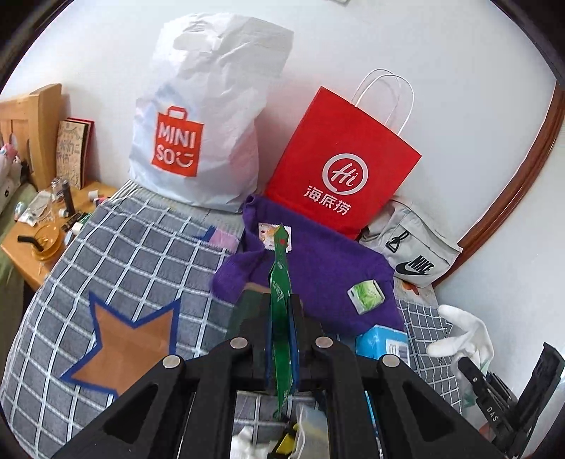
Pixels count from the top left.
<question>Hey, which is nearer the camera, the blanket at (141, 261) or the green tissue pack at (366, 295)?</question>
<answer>the blanket</answer>
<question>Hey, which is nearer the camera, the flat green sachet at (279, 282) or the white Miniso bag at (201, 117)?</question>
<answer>the flat green sachet</answer>
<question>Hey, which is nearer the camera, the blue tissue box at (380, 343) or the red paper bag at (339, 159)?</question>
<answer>the blue tissue box</answer>
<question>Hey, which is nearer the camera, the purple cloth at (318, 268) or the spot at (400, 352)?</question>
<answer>the spot at (400, 352)</answer>
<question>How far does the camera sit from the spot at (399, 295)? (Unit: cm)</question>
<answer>roughly 47.7 centimeters</answer>
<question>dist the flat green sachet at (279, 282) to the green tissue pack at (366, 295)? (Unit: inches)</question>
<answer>roughly 12.5 inches</answer>
